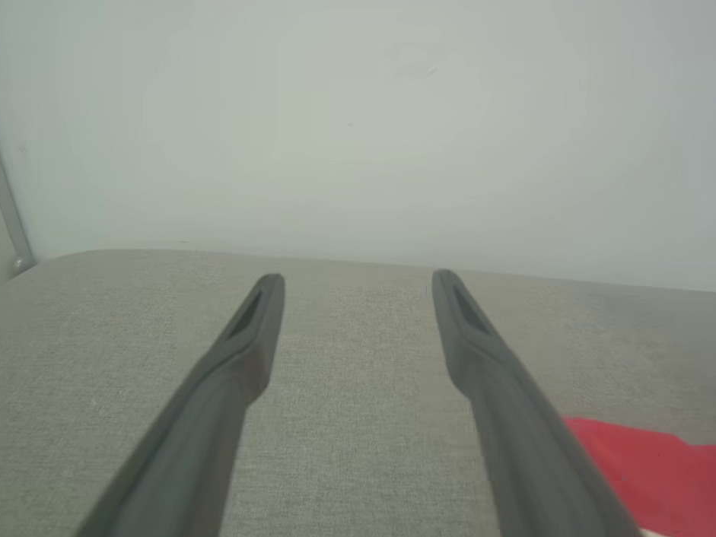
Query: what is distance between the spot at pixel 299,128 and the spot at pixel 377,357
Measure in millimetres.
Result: 420 mm
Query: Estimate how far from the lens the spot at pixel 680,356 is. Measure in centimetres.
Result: 38.2 cm
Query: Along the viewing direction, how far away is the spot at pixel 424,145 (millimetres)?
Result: 614 mm
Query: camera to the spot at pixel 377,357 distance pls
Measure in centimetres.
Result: 34.3 cm
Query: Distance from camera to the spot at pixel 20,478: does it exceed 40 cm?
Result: No
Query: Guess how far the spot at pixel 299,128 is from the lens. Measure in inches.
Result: 23.8 in
